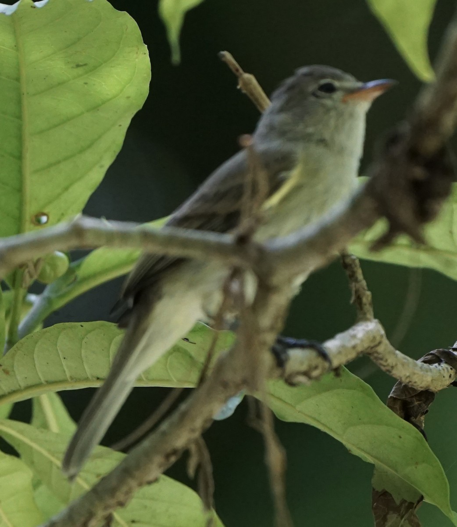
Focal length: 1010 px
Roughly how long would you say the perching bird at column 290, row 205 is?
10.6 cm

What's the depth of the perching bird at column 290, row 205 in this frame?
21.3 cm

